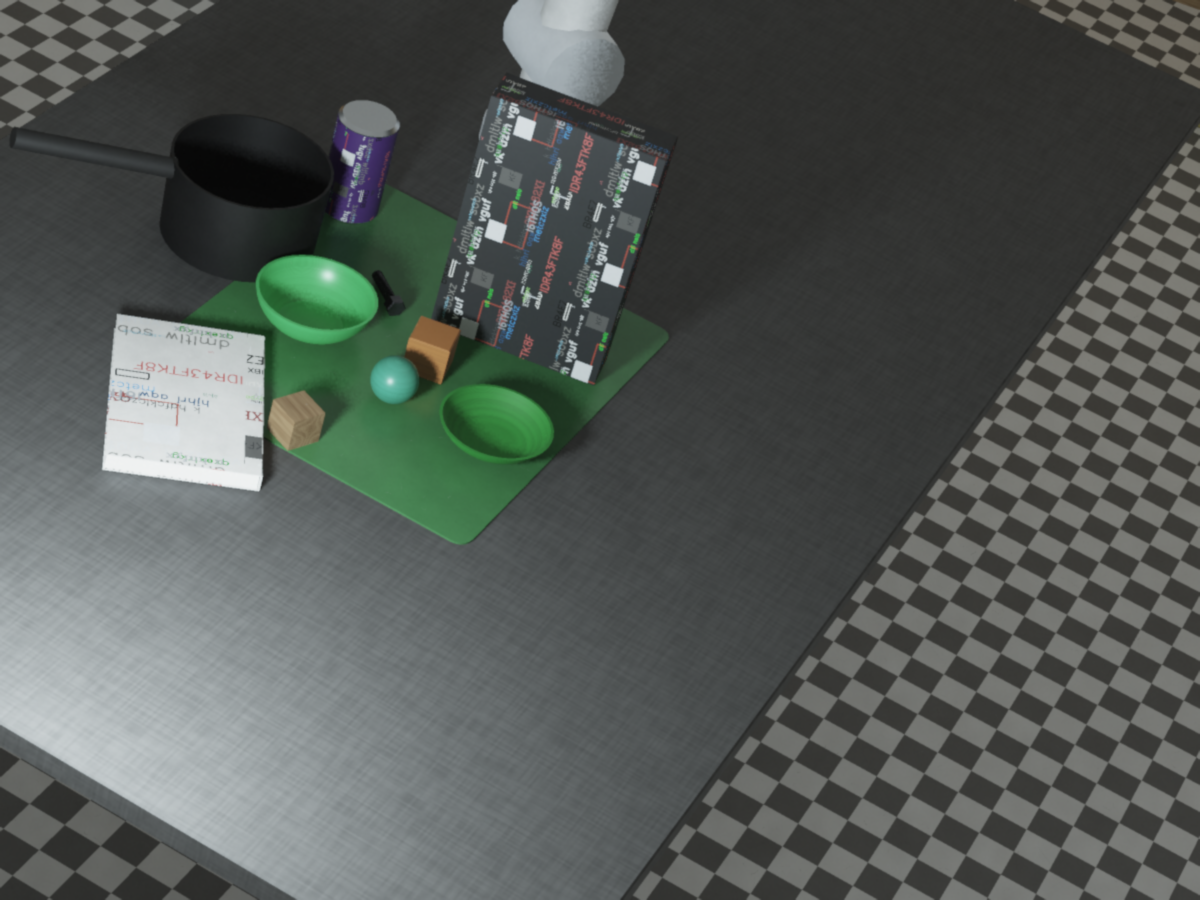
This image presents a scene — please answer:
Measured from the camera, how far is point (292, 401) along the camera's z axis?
2701mm

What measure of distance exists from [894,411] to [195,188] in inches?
30.72

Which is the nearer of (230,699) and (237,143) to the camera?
(230,699)

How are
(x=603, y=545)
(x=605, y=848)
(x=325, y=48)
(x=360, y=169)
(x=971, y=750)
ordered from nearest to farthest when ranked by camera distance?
(x=605, y=848) → (x=603, y=545) → (x=360, y=169) → (x=325, y=48) → (x=971, y=750)

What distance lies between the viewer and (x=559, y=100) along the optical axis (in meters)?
2.76

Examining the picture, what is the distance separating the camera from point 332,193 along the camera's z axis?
299.4 centimetres

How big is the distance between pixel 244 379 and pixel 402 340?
0.685 ft

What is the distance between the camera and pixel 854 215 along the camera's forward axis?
3291 millimetres

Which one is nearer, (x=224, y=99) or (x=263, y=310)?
(x=263, y=310)

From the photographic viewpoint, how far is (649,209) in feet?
9.07

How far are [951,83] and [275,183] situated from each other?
39.99 inches

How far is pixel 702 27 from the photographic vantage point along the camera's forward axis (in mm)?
3543

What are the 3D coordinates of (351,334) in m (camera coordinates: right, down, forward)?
(-0.250, -0.116, 2.815)

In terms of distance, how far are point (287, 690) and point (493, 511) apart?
342mm

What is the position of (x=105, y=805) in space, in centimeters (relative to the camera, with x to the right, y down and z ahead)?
(-41.2, 29.6, 233.0)

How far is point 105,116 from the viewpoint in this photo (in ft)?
10.03

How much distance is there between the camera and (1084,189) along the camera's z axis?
3473 millimetres

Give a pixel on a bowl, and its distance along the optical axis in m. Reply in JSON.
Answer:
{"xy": [496, 424], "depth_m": 2.806}
